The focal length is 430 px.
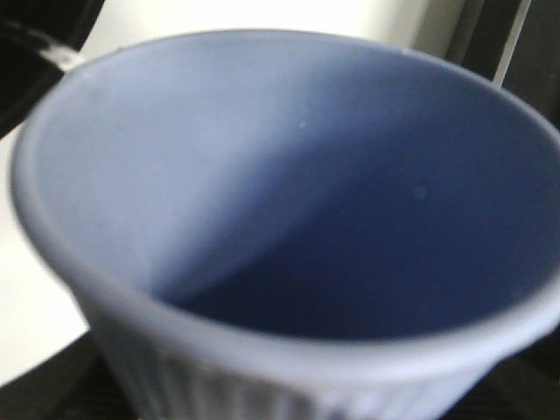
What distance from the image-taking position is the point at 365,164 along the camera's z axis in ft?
0.334

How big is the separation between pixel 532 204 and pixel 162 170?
72 mm

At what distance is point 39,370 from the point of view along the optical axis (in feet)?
0.216

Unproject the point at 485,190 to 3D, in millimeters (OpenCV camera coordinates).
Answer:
(37, -2, 78)

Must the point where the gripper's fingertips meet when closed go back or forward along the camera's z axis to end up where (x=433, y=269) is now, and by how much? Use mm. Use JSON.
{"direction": "back", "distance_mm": 27}

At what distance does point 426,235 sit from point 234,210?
49mm

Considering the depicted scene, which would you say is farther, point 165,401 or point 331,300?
point 331,300

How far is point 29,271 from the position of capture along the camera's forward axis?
34.3cm

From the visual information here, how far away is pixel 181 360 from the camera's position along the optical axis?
0.055m

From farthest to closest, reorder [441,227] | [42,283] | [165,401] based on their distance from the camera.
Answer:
[42,283] → [441,227] → [165,401]

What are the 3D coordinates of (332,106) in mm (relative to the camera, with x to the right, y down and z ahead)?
(12, -21, 98)

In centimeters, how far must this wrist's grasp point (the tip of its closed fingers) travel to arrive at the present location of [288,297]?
1.6

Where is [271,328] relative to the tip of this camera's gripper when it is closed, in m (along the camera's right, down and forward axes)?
(-0.005, 0.008, 0.016)

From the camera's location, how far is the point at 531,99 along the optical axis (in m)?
0.297

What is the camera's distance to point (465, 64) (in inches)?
11.13

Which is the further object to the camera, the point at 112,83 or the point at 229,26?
the point at 229,26

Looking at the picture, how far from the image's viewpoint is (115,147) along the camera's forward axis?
8.5 cm

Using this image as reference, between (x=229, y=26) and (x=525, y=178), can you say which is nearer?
(x=525, y=178)

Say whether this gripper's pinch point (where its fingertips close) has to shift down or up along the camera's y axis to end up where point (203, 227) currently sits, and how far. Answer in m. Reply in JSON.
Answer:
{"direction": "up", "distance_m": 0.025}

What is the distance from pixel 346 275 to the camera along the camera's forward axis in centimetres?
11.9

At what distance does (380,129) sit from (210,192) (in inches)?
1.72

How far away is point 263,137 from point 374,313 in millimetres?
53

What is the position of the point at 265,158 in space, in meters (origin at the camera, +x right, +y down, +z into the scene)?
(-0.003, -0.010, 0.106)

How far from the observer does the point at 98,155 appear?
0.081m

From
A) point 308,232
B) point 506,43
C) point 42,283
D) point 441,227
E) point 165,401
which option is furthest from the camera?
point 42,283

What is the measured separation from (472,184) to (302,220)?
4.8 cm
